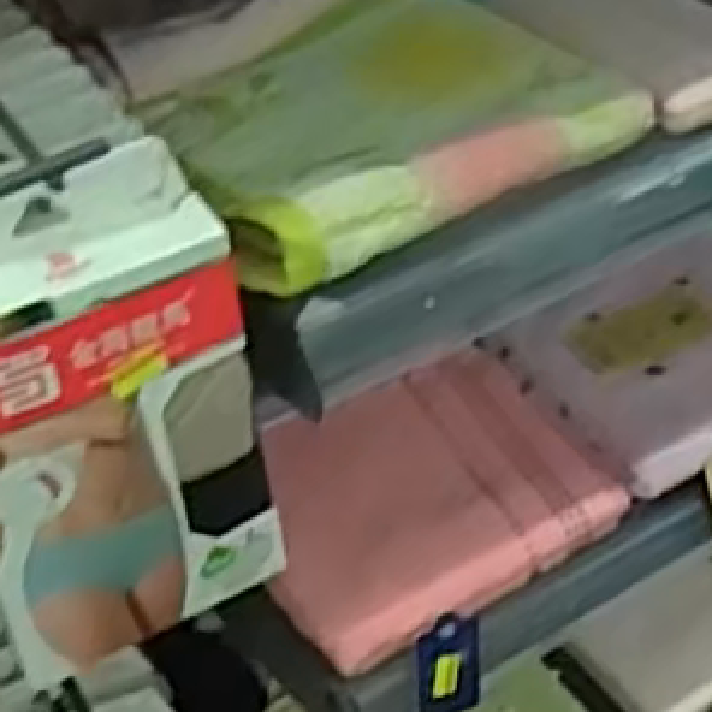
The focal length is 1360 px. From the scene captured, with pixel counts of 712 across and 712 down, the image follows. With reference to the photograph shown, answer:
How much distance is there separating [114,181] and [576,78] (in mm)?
234

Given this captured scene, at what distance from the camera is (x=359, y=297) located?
54.9 cm

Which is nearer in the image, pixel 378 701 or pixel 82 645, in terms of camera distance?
pixel 82 645

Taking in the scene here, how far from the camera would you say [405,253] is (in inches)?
21.88

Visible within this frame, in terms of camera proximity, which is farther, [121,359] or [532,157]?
[532,157]

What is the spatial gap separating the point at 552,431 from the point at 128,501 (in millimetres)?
334

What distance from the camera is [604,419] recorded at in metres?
0.787

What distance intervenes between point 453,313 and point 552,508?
0.676 ft

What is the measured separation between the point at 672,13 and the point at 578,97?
115 millimetres

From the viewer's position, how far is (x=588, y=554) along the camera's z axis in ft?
2.484

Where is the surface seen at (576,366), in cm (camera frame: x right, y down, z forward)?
(13.5, 0.7, 83.5)

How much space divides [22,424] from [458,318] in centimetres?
19.3

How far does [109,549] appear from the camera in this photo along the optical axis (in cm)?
52.7

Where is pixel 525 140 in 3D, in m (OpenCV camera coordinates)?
(0.070, -0.088, 0.554)

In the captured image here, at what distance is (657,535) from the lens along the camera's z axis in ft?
2.560

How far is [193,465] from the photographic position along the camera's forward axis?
20.83 inches

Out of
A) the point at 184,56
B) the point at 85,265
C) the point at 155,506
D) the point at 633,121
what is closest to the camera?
the point at 85,265

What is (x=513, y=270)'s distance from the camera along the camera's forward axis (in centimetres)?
58.7

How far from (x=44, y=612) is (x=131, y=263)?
0.147 meters

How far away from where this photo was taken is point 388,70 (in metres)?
0.625

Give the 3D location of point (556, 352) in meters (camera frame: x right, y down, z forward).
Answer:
(0.125, -0.002, 0.851)

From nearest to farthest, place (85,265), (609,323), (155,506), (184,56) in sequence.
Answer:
(85,265) → (155,506) → (184,56) → (609,323)

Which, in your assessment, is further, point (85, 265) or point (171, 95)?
point (171, 95)
